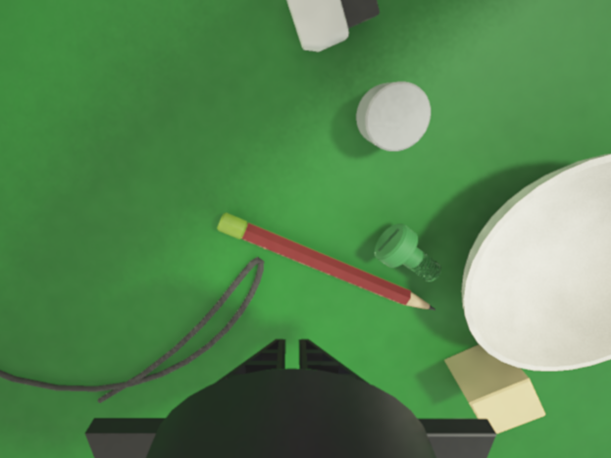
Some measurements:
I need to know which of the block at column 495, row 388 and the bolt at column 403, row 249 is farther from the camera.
the block

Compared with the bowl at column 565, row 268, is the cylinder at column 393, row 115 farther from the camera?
no

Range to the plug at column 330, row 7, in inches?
5.1 inches

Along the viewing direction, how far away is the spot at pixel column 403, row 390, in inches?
9.1 inches

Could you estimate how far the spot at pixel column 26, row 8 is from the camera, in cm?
13.7 centimeters

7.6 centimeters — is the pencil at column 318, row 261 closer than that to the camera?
no

